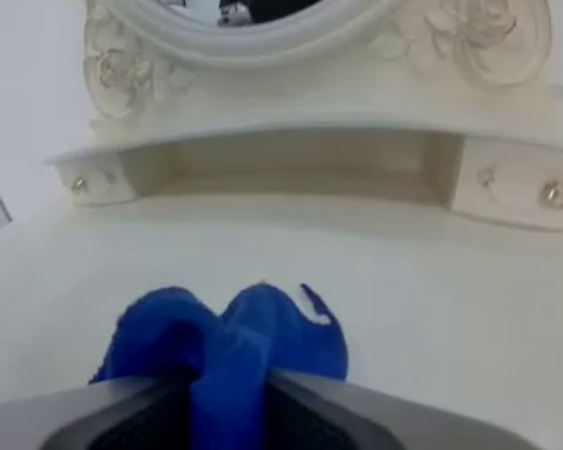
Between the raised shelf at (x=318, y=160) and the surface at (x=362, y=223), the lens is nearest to the surface at (x=362, y=223).
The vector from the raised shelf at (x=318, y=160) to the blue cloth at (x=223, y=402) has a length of 33.2 centimetres.
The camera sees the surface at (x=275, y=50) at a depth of 29.0 centimetres.
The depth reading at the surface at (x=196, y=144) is 39.2 centimetres.
